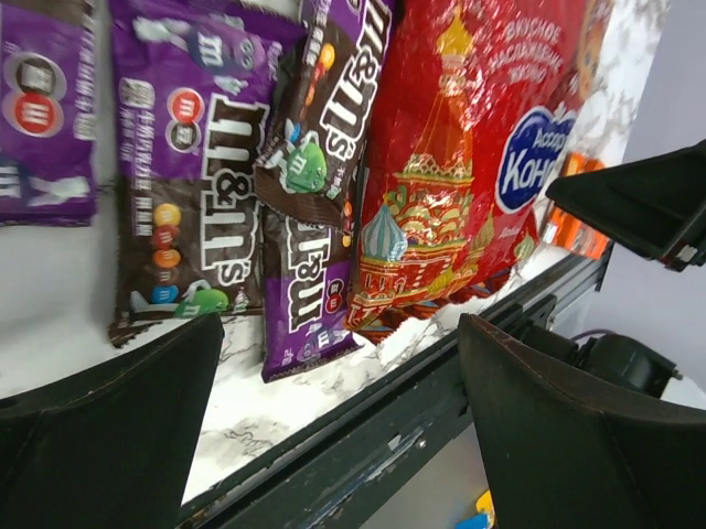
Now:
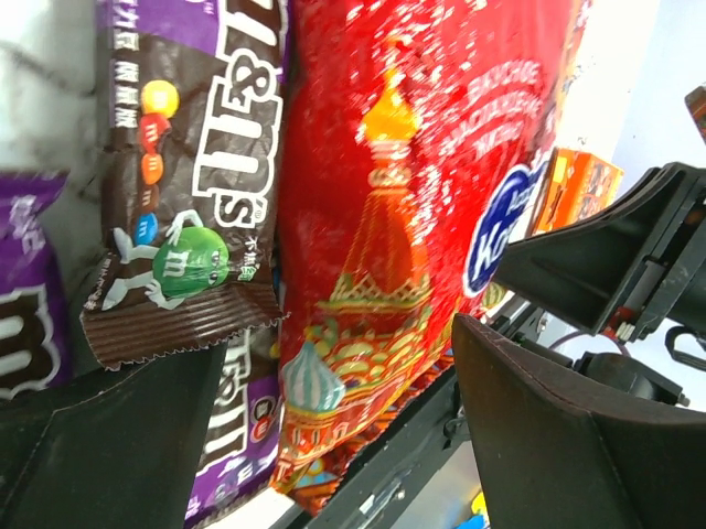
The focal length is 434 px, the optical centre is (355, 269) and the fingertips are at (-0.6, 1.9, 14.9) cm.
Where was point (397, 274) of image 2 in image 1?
[451, 156]
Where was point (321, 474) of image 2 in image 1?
[380, 327]
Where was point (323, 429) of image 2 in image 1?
[388, 277]
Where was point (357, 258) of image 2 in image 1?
[426, 141]
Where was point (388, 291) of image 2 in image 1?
[444, 169]
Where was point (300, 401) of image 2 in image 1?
[373, 252]
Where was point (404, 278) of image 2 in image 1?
[456, 158]
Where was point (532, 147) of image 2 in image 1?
[554, 96]
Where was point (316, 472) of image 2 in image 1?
[376, 326]
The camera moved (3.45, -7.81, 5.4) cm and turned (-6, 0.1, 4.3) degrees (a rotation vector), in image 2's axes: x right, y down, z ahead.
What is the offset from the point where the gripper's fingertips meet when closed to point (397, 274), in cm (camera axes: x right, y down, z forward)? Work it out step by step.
In image 1: (451, 156)
Lens distortion: small
With the camera's turn undone = (451, 156) rotated by (6, -0.1, -4.3) degrees = (443, 99)
Parallax in y = 99 - 274 = -175 px
Pixels from centre = 99 - 269 = -170 px
Depth = (focal length * move down - pixels from centre * move ahead) / parallax = (434 * (-7.81) - (-170) * 5.4) / (-175) = (-3389.54 - (-918)) / (-175) = -2471.54 / (-175) = 14.1 cm
Right of the camera = (x - centre x) * depth / focal length = (397 - 355) * 14.1 / 434 = 1.4 cm
Down from the camera = (y - centre y) * depth / focal length = (274 - 269) * 14.1 / 434 = 0.2 cm
Offset = (right, down, depth) - fingertips = (1.4, 0.2, 14.1) - (-0.6, 1.9, 14.9) = (2.0, -1.7, -0.8) cm
Would the fingertips close on that exact spot? maybe
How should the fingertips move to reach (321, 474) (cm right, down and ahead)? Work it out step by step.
In image 1: (380, 327)
Lens distortion: small
With the camera's turn undone = (380, 327) rotated by (6, -0.1, -4.3) degrees = (382, 279)
Parallax in y = 279 - 474 = -195 px
Pixels from centre = 279 - 269 = 10 px
Depth = (focal length * move down - pixels from centre * move ahead) / parallax = (434 * (-7.81) - 10 * 5.4) / (-195) = (-3389.54 - 54) / (-195) = -3443.54 / (-195) = 17.7 cm
Right of the camera = (x - centre x) * depth / focal length = (321 - 355) * 17.7 / 434 = -1.4 cm
Down from the camera = (y - centre y) * depth / focal length = (474 - 269) * 17.7 / 434 = 8.4 cm
Offset = (right, down, depth) - fingertips = (-1.4, 8.4, 17.7) - (-0.6, 1.9, 14.9) = (-0.8, 6.5, 2.8) cm
Would the fingertips close on that exact spot? no
